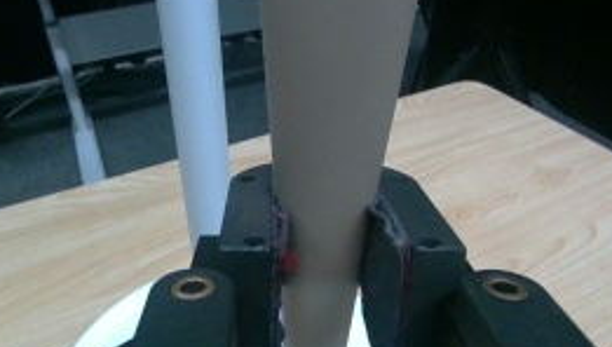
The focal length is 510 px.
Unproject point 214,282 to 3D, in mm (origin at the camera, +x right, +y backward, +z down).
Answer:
(-13, -72, 16)

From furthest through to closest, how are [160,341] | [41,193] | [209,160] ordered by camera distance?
[41,193], [209,160], [160,341]

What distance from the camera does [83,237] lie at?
1.299 ft

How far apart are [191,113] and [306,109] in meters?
0.11

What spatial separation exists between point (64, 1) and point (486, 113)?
1326 millimetres

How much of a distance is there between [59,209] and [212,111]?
31.0cm

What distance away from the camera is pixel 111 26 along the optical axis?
1449mm

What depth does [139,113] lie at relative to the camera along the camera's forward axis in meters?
1.71

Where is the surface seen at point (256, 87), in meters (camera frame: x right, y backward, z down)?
(-0.182, -1.854, -0.311)

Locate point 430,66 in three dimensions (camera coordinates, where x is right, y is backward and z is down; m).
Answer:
(0.367, -1.556, -0.318)

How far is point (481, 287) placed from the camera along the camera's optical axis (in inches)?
2.91

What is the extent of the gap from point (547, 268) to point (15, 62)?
1849mm

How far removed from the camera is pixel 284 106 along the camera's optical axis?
0.250 feet

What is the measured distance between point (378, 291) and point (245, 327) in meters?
0.02

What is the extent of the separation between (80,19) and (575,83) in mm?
1422

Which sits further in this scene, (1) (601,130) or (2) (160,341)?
(1) (601,130)

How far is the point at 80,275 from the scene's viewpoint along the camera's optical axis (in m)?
0.36

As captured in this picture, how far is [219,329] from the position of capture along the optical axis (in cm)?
6.2

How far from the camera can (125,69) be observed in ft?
6.35

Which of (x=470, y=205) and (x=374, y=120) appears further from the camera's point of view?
(x=470, y=205)

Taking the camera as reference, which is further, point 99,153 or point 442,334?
point 99,153

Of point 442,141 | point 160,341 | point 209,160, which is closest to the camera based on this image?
point 160,341

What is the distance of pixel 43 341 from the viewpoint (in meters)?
0.32
